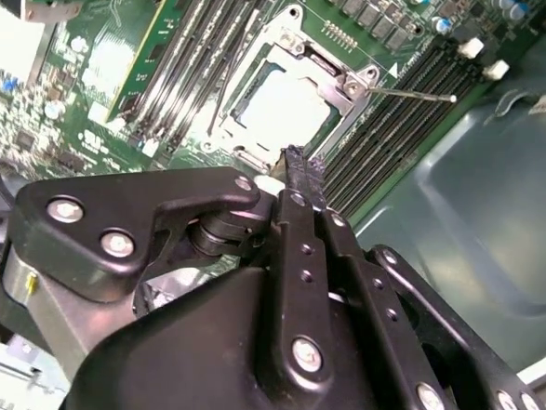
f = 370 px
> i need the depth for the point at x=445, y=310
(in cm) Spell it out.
ten centimetres
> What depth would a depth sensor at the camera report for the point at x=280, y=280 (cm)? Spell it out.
eight centimetres
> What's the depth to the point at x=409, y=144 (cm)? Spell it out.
twenty-three centimetres
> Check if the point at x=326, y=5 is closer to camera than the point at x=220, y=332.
no
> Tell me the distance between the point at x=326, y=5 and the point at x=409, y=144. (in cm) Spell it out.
ten centimetres
